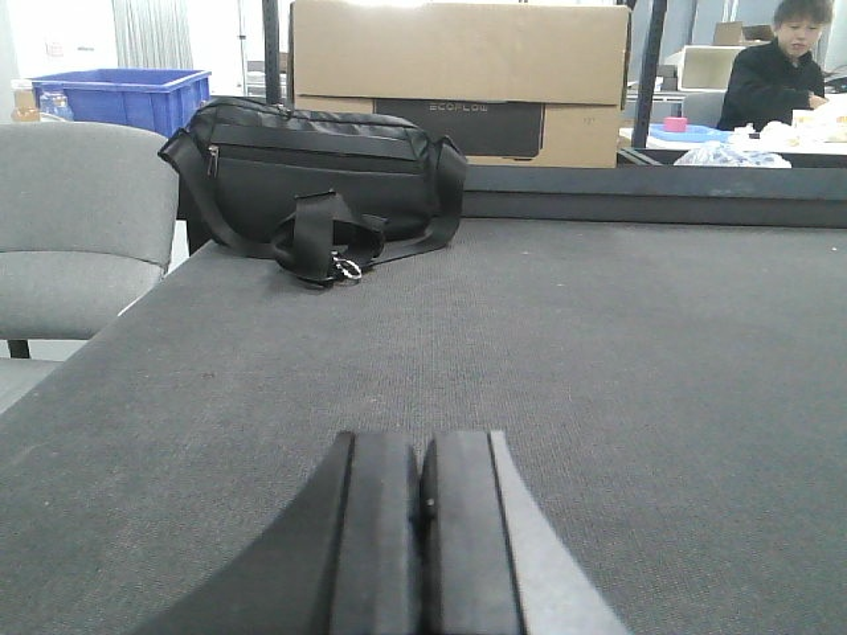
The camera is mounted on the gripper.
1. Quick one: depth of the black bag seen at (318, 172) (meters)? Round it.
I'd estimate 0.76 meters.
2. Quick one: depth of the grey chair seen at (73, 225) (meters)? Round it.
I'd estimate 1.15 meters.
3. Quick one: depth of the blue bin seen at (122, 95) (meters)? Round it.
I'd estimate 1.37 meters.
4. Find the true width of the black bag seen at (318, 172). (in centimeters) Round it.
33 centimeters wide.
